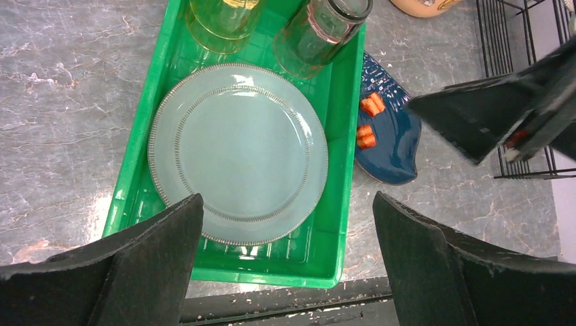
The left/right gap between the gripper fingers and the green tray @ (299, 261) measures 1.1 cm to the right.
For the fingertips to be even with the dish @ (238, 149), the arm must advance 16.2 cm.
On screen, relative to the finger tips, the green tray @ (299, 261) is lower.
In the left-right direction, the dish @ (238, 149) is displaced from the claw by 6.3 cm to the left.
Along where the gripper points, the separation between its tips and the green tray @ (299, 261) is 6.5 cm.
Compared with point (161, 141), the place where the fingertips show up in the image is lower.
